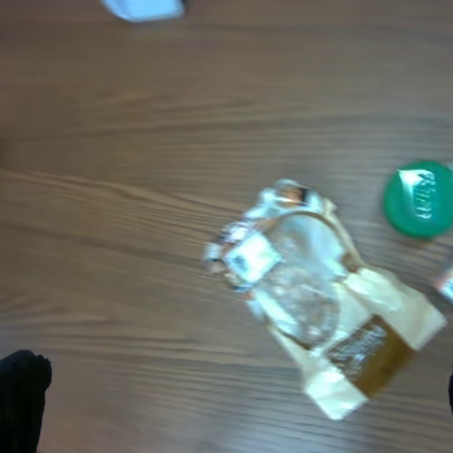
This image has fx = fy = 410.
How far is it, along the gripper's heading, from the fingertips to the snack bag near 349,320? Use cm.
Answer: Approximately 25.4 centimetres
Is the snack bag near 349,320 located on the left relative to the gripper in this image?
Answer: No
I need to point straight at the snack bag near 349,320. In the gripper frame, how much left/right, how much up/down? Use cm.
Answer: 8.8 centimetres to the right, then 18.0 centimetres down
